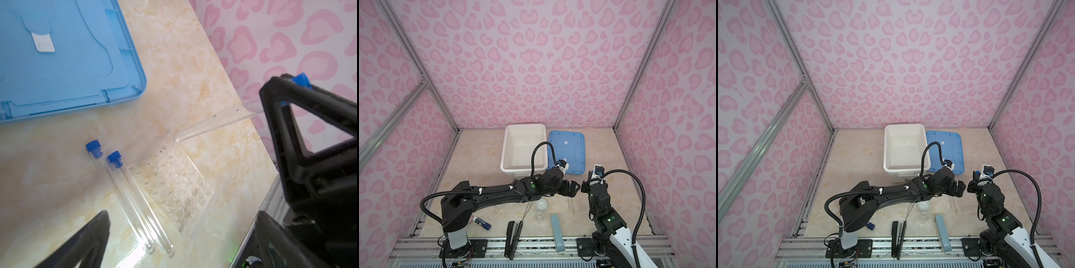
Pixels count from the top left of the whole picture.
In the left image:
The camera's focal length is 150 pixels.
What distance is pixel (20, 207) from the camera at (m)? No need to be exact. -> The range from the camera to pixel (20, 207) is 0.16 metres.
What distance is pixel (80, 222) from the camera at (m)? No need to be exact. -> The range from the camera to pixel (80, 222) is 0.18 metres.
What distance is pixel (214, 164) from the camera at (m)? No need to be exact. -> The range from the camera to pixel (214, 164) is 0.31 metres.
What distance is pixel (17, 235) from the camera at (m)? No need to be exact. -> The range from the camera to pixel (17, 235) is 0.15 metres.
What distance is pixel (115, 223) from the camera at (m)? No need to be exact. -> The range from the camera to pixel (115, 223) is 0.20 metres.
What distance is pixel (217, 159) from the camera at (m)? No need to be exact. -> The range from the camera to pixel (217, 159) is 0.32 metres.
